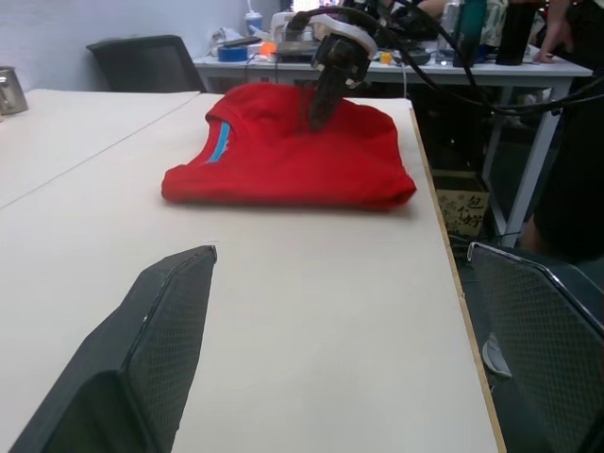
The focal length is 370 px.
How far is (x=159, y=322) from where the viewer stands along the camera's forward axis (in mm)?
65

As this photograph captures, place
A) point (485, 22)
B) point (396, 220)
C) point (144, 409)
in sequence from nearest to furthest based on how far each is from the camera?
point (144, 409)
point (396, 220)
point (485, 22)

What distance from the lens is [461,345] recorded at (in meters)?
0.193

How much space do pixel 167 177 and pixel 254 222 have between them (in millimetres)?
96

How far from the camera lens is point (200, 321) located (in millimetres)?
89

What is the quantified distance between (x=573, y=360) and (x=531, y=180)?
1388 millimetres

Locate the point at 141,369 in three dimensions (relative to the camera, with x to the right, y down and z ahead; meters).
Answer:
(-0.026, 0.023, 0.059)

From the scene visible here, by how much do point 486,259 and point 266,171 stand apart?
270 millimetres

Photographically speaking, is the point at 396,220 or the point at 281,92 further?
the point at 281,92

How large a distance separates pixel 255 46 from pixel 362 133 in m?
1.056

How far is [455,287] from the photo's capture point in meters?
0.234

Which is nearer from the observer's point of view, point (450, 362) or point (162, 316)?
point (162, 316)

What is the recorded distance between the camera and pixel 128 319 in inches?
2.48

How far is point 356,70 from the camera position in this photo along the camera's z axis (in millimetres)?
382

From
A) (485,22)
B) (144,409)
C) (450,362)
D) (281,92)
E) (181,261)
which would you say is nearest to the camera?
(144,409)

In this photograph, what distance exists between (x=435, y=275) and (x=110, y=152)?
397 millimetres

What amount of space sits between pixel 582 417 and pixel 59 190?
0.415 metres

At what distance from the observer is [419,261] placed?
0.838ft

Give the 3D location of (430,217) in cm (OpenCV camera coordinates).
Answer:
(10.6, -0.7, 30.6)

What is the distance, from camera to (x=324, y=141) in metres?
0.392

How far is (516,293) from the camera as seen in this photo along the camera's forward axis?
0.258ft

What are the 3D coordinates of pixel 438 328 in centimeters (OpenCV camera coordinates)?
(7.5, 5.6, 20.3)

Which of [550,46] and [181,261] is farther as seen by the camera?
[550,46]
